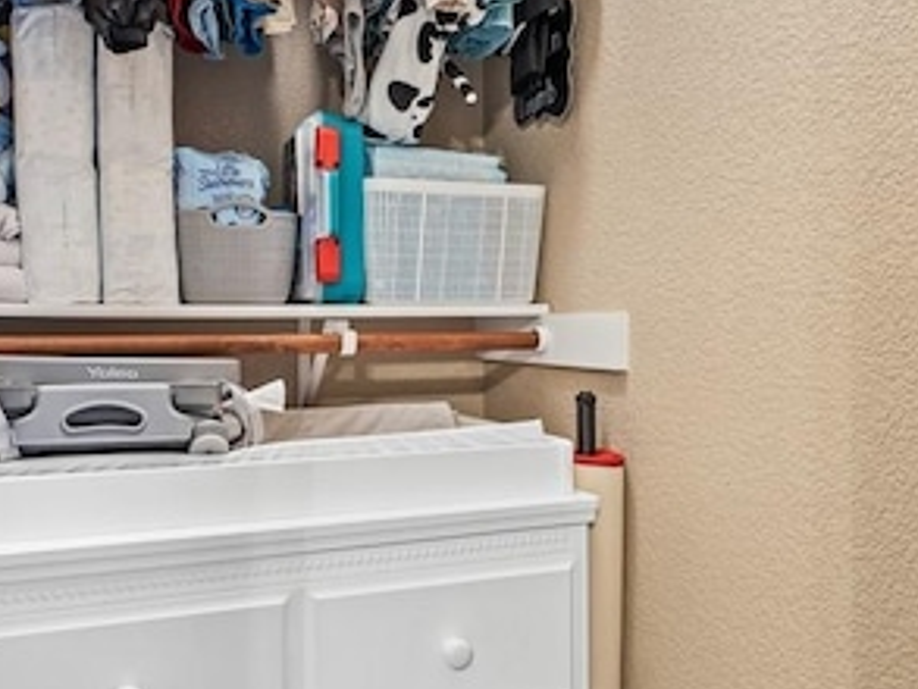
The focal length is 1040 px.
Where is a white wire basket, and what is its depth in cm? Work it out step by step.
Position in the image: (452, 242)
Edges: (368, 242), (540, 239)
Size in the image = √((540 - 368)² + (242 - 239)²) = 172 px
Actual size ≈ 29.2 cm
Distance = focal length × actual size / size in the image = 1040 × 29.2 / 172 = 176.6 cm
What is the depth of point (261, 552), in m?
1.276
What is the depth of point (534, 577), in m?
1.413
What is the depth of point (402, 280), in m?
1.748
